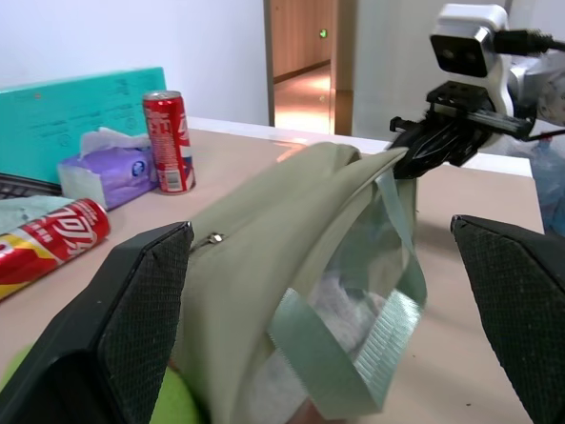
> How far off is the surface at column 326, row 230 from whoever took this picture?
19.6 cm
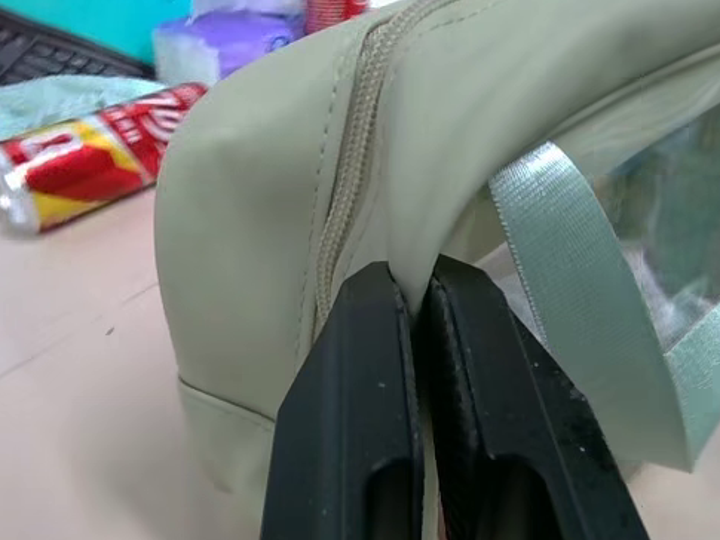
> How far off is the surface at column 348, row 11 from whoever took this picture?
45.6 cm
